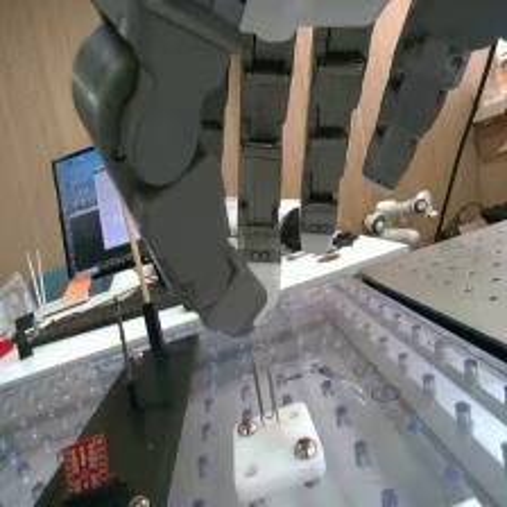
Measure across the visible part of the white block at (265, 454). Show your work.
Real span ≈ 3.9 cm
Opposite edges: (234, 466), (317, 437)
Span in pixels = √((317 − 234)² + (466 − 437)²) = 88 px
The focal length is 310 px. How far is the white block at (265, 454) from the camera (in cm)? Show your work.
Distance = focal length × real span / span in pixels = 310 × 3.9 / 88 = 13.7 cm
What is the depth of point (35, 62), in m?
2.570
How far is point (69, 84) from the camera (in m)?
2.586
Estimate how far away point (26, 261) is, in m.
2.605
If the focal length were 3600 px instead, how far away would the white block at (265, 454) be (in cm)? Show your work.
Distance = focal length × real span / span in pixels = 3600 × 3.9 / 88 = 159.5 cm
